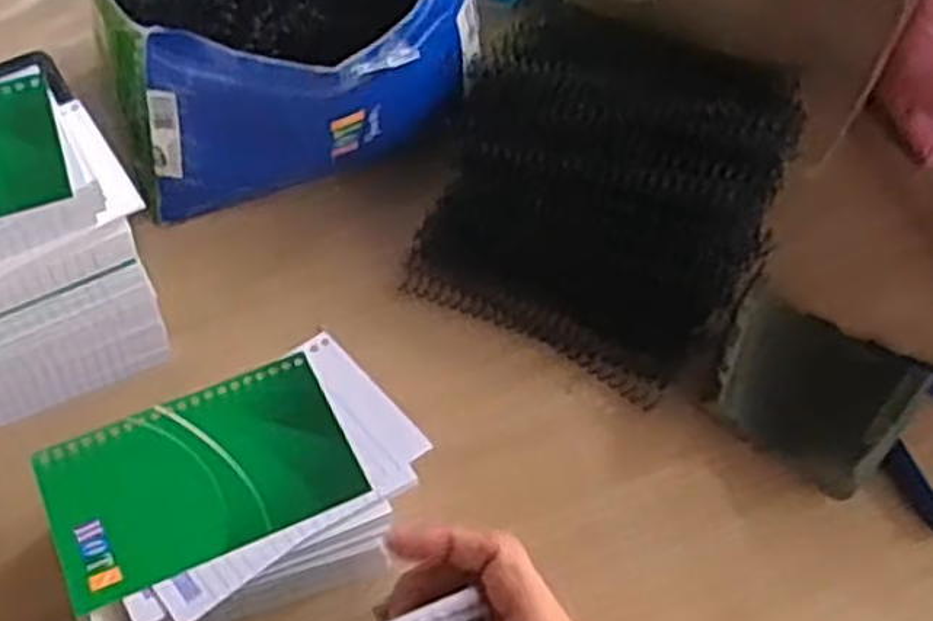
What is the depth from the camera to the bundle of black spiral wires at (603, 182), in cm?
51.5
